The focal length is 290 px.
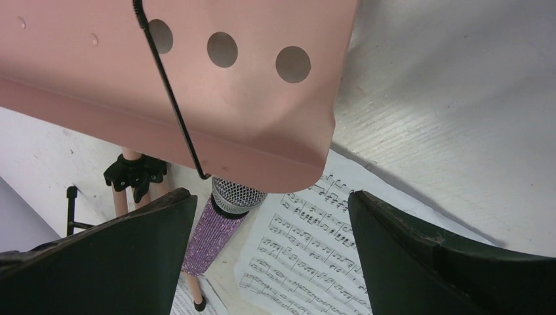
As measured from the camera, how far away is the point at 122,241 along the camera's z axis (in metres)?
0.080

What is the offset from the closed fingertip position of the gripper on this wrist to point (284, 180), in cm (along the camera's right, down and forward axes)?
(0.8, -0.4, 1.8)

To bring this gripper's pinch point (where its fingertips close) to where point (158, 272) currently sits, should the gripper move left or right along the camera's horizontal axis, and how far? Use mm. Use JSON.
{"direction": "left", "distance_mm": 40}

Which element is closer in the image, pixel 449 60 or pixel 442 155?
pixel 449 60

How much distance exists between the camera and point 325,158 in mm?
177

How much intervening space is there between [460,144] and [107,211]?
1.792 feet

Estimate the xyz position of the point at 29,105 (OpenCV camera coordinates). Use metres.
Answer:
(-0.180, -0.037, 0.205)

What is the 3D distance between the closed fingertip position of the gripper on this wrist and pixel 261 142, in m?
0.045

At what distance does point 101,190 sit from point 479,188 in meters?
0.513

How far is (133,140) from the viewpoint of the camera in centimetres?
18.1

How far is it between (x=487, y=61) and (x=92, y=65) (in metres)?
0.247

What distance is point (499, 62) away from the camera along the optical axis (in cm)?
14.6

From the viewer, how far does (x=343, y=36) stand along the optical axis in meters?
0.143

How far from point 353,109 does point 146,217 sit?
0.489 feet

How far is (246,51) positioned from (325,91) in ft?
0.163

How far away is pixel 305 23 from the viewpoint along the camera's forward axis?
0.475 ft

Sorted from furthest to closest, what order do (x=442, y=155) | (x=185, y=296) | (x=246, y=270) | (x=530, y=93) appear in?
(x=185, y=296), (x=246, y=270), (x=442, y=155), (x=530, y=93)

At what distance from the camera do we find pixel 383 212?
0.103m

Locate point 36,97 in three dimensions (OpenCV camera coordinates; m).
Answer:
(-0.182, -0.045, 0.214)

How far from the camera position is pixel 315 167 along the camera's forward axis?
0.591 ft

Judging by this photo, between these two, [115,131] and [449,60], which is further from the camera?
[115,131]

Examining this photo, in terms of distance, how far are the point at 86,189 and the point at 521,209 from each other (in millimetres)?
590

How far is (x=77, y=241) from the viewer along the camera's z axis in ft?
0.243

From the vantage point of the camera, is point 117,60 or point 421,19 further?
point 117,60

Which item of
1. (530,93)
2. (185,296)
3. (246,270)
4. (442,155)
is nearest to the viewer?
(530,93)

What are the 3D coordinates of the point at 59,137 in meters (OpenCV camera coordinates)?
(-0.340, -0.031, 0.442)

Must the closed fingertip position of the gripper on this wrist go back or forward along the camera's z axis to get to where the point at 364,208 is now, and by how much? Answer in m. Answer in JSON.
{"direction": "back", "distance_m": 0.028}
